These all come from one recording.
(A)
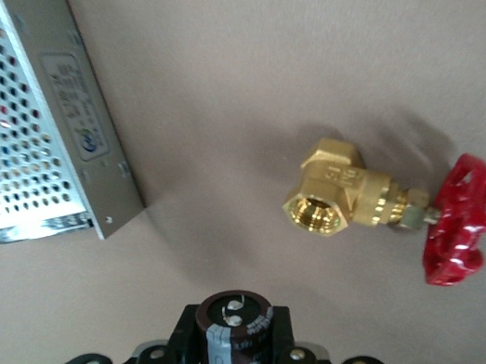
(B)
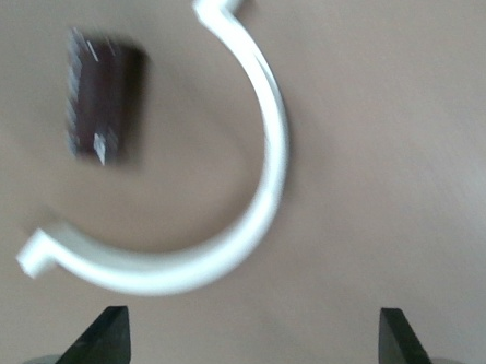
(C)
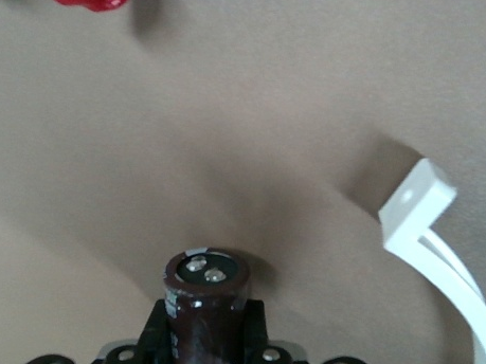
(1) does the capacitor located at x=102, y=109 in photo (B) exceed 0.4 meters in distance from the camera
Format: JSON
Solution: {"answer": false}
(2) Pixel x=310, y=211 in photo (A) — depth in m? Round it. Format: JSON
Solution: {"answer_m": 0.14}
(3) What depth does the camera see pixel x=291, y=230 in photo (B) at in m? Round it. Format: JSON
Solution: {"answer_m": 0.24}
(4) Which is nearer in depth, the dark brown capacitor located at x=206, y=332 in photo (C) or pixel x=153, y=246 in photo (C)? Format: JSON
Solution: {"answer": "dark brown capacitor located at x=206, y=332 in photo (C)"}
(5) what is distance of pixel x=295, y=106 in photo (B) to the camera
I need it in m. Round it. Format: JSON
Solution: {"answer_m": 0.22}
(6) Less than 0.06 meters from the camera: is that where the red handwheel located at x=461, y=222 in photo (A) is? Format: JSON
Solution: {"answer": false}
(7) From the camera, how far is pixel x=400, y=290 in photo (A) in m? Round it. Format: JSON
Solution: {"answer_m": 0.18}
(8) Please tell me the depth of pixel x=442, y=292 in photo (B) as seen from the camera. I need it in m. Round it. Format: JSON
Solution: {"answer_m": 0.24}
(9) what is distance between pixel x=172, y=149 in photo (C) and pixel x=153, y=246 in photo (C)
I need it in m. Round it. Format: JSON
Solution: {"answer_m": 0.04}
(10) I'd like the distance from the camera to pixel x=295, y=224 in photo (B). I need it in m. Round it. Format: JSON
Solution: {"answer_m": 0.24}
